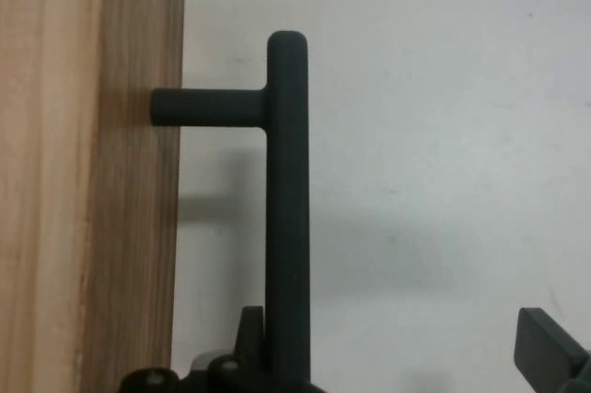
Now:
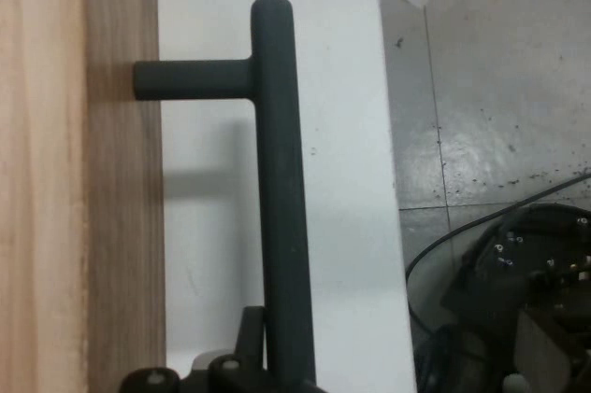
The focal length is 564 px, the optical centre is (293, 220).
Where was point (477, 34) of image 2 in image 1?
out of view
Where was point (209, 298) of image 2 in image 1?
[574, 313]
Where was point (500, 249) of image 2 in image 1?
out of view
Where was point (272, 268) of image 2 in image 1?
moved
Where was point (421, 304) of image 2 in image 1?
hidden
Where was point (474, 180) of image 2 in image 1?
out of view
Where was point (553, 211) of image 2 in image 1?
out of view
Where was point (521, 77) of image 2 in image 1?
out of view
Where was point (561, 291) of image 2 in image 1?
out of view
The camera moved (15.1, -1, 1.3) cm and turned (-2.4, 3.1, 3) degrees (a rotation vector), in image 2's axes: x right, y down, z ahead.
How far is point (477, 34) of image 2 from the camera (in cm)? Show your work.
Same point in image 1: out of view, so can't triangulate
Depth: about 91.4 cm
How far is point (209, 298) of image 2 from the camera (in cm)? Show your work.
Same point in image 1: (574, 313)
Lens distortion: small
Without the rotation = (574, 313) rotated by (2.4, -3.1, -3) degrees = (539, 273)
Disparity in x = 539 - 209 = 330 px
Pixels from centre = 539 - 293 = 246 px
Depth = (focal length * move right - pixels from centre * move ahead) / disparity = (564 * 15.1 - 246 * 1.3) / 330 = (8516.4 - 319.8) / 330 = 8196.6 / 330 = 24.8 cm
